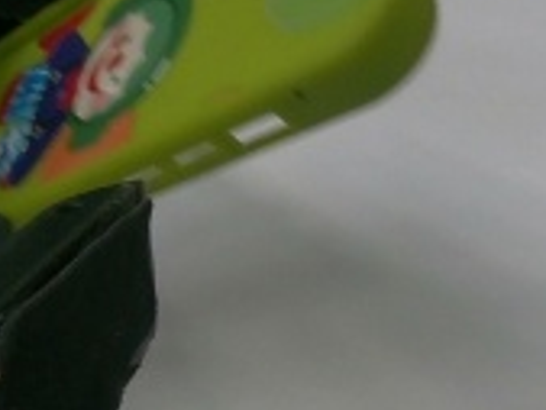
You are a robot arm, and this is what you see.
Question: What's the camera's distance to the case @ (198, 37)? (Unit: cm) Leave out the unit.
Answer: 14.5

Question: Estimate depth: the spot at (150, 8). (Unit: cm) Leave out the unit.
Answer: 16.7

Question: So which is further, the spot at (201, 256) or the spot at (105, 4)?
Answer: spot at (201, 256)

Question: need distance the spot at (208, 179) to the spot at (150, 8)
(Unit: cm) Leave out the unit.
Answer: 21.0

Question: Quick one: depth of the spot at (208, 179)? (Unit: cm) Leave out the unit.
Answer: 37.4

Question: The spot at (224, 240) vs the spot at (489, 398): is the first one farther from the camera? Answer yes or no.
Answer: Yes

